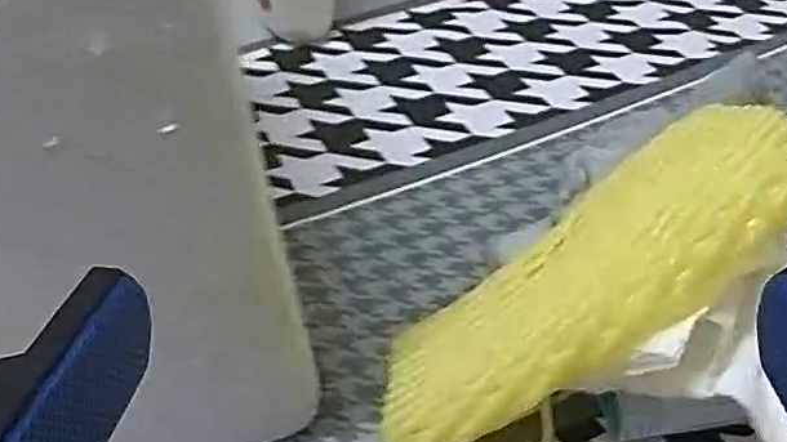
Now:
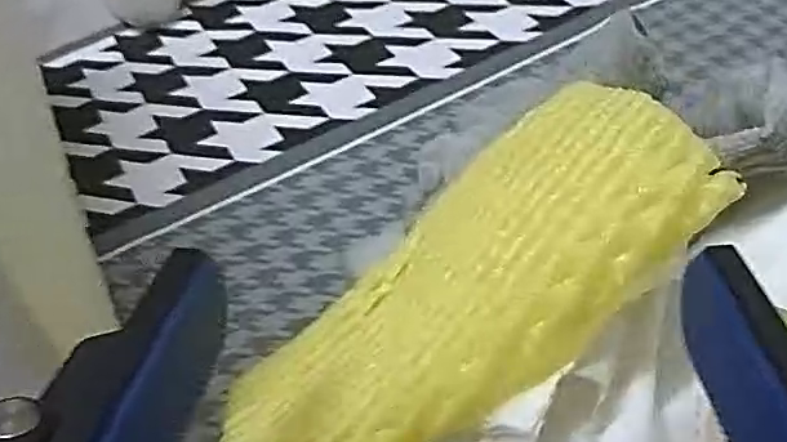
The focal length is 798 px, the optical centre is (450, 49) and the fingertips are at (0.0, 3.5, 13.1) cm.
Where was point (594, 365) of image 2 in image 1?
[721, 313]
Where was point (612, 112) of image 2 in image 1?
[739, 124]
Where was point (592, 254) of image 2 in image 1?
[727, 223]
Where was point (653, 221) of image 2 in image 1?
[777, 195]
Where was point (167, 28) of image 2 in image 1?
[319, 47]
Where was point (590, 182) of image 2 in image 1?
[719, 174]
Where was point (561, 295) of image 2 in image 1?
[702, 253]
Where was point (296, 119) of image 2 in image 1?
[442, 133]
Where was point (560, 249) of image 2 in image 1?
[693, 227]
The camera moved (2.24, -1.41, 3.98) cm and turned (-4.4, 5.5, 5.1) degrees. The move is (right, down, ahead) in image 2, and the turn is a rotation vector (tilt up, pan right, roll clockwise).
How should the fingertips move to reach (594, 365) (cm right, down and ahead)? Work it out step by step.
Same point in image 1: (721, 313)
Lens distortion: noticeable, but triangulation still works here
Corrected for the turn = (721, 313) rotated by (4.4, -5.5, -5.1) degrees = (652, 220)
Disparity in y = 220 - 365 = -145 px
Pixels from centre = 220 - 49 = 171 px
Depth = (focal length × move down - pixels from centre × move ahead) / disparity = (798 × (-1.41) - 171 × 3.98) / (-145) = (-1125.18 - 680.58) / (-145) = -1805.76 / (-145) = 12.5 cm
Right of the camera ≈ 2.4 cm
Down from the camera ≈ 5.3 cm
From the fingertips = (right, down, depth) - fingertips = (2.4, 5.3, 12.5) - (0.0, 3.5, 13.1) = (2.4, 1.8, -0.6) cm
Would closing now pinch that exact spot? maybe
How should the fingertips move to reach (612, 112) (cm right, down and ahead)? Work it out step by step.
Same point in image 1: (739, 124)
Lens distortion: small
Corrected for the turn = (739, 124) rotated by (4.4, -5.5, -5.1) degrees = (657, 39)
Disparity in y = 39 - 112 = -73 px
Pixels from centre = 39 - 49 = -10 px
Depth = (focal length × move down - pixels from centre × move ahead) / disparity = (798 × (-1.41) - (-10) × 3.98) / (-73) = (-1125.18 - (-39.8)) / (-73) = -1085.38 / (-73) = 14.9 cm
Right of the camera = (x - centre x) × depth / focal length = (612 - 450) × 14.9 / 798 = 3.0 cm
Down from the camera = (y - centre y) × depth / focal length = (112 - 49) × 14.9 / 798 = 1.2 cm
From the fingertips = (right, down, depth) - fingertips = (3.0, 1.2, 14.9) - (0.0, 3.5, 13.1) = (3.0, -2.3, 1.8) cm
Would closing now pinch that exact spot? no
